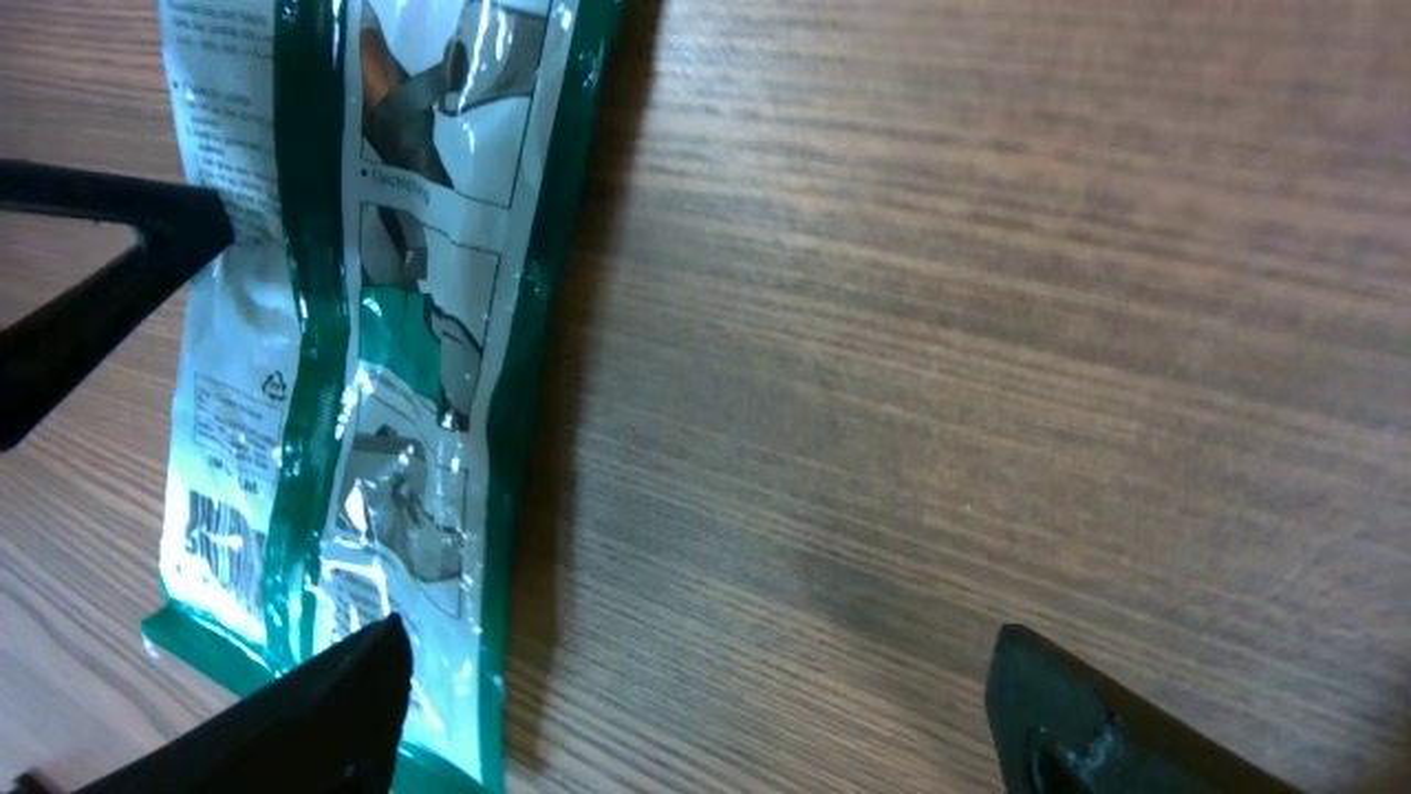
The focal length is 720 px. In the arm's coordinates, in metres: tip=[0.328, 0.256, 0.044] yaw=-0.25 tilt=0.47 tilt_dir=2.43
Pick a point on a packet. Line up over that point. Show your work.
Packet: pixel (375, 111)
Where the gripper would land: (810, 514)
Offset right in the image: about -0.099 m
Offset up in the image: about 0.081 m
Image right, in the arm's axes = (cos(yaw), sin(yaw)) = (cos(-0.25), sin(-0.25)) = (0.969, -0.247)
Image up, in the arm's axes = (-sin(yaw), cos(yaw)) = (0.247, 0.969)
Move = offset right * image right + offset up * image up = -0.099 * (0.969, -0.247) + 0.081 * (0.247, 0.969) = (-0.076, 0.103) m
New position = tip + move = (0.328, 0.256) + (-0.076, 0.103) = (0.252, 0.359) m
Distance to move = sqrt((-0.076)^2 + 0.103^2) = 0.128 m
Lined up before moving (within 0.02 m)? 0.128 >= 0.02, so no
